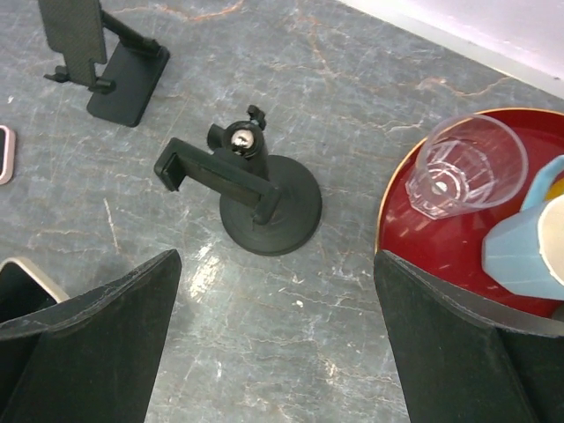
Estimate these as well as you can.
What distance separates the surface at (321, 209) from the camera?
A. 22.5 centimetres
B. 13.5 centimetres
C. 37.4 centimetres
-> C. 37.4 centimetres
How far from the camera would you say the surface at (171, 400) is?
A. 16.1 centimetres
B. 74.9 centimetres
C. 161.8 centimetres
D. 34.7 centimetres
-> D. 34.7 centimetres
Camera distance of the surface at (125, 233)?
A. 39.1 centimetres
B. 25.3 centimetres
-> A. 39.1 centimetres
